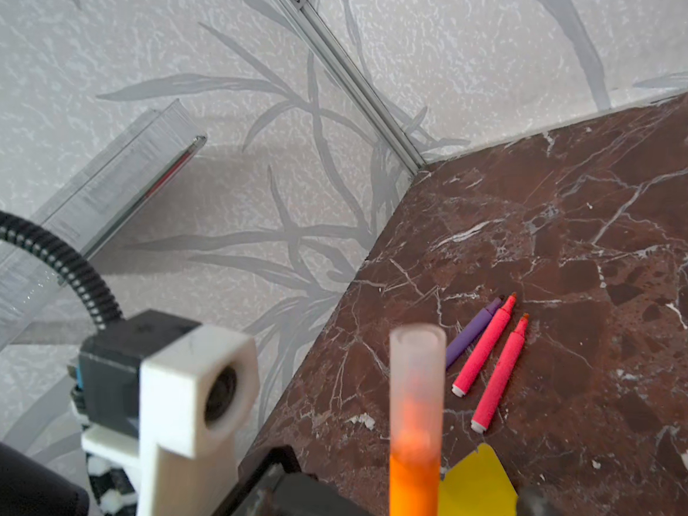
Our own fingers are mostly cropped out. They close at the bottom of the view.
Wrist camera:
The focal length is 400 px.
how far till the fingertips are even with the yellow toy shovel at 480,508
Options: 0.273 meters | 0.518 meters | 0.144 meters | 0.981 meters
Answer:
0.144 meters
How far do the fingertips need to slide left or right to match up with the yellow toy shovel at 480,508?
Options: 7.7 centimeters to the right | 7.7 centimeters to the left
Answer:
7.7 centimeters to the right
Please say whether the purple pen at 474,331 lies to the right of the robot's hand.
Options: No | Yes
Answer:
Yes
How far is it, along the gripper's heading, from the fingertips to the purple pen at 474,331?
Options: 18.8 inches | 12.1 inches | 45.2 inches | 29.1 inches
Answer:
12.1 inches
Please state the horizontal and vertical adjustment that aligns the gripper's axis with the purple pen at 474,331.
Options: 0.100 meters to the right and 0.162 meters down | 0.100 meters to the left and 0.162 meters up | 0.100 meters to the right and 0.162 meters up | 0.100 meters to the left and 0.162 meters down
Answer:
0.100 meters to the right and 0.162 meters down
